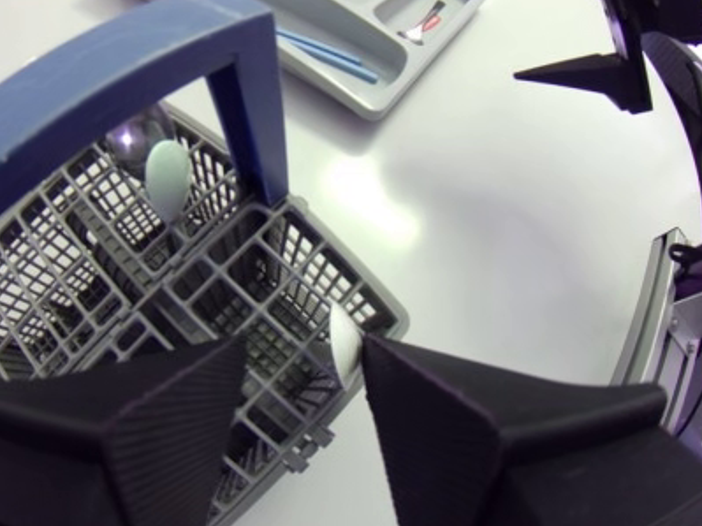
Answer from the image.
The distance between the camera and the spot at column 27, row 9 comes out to 0.283 metres.
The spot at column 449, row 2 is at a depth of 0.387 metres.
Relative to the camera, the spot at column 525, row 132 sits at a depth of 0.343 metres.
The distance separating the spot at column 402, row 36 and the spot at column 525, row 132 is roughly 0.151 metres.
